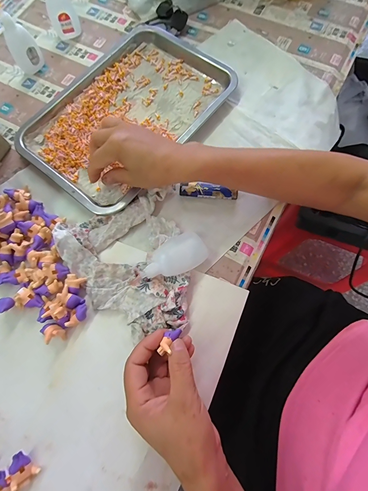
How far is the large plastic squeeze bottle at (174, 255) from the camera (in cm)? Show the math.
Endpoints: (131, 282), (207, 256)
True span ~ 10.0 cm
Span in the image = sqrt((207 - 131)**2 + (282 - 256)**2) = 80 px
Focal length ~ 270 px
Depth = focal length * true span / span in the image = 270 * 10.0 / 80 = 33.8 cm
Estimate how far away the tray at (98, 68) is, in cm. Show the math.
Endpoints: (192, 46), (60, 187)
True span ~ 30.0 cm
Span in the image = sqrt((192 - 60)**2 + (187 - 46)**2) = 193 px
Depth = focal length * true span / span in the image = 270 * 30.0 / 193 = 42.0 cm
